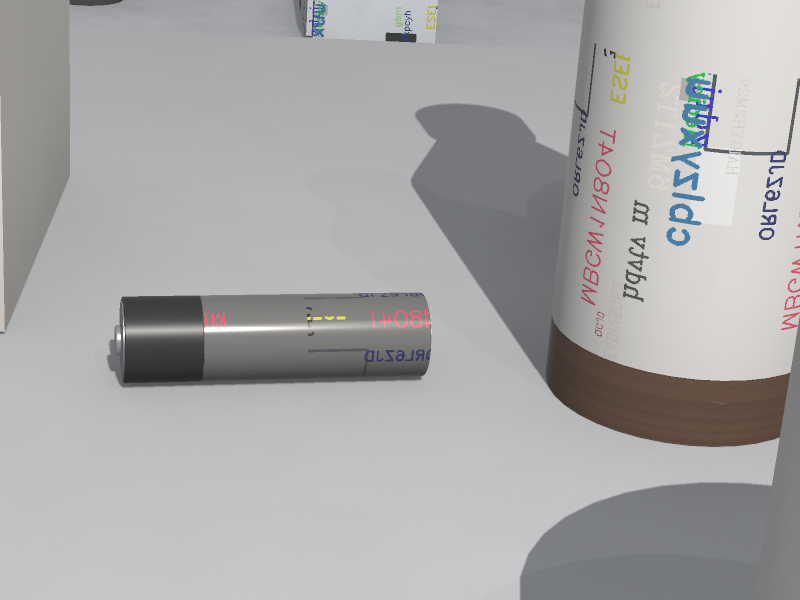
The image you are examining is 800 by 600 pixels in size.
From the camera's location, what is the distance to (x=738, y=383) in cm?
35.5

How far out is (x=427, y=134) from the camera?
55.6 centimetres

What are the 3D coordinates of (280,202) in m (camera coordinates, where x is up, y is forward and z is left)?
(0.027, 0.485, 0.033)

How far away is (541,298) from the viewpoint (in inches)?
16.96

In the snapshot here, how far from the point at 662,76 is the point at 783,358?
65 mm

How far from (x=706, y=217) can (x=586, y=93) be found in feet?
0.118

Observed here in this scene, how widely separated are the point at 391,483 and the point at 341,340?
0.143ft

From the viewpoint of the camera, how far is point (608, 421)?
364 mm

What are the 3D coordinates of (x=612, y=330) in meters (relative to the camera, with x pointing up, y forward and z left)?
(-0.006, 0.358, -0.043)

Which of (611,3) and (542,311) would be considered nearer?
(611,3)

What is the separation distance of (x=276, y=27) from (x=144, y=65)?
706 millimetres

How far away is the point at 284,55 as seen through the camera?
639 millimetres

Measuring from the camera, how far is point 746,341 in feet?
1.154

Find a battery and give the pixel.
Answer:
(272, 337)

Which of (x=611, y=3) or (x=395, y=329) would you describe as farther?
(x=395, y=329)

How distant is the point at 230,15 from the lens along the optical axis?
1334 millimetres

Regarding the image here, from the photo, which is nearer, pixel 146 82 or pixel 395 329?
pixel 395 329

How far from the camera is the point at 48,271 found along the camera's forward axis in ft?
1.396
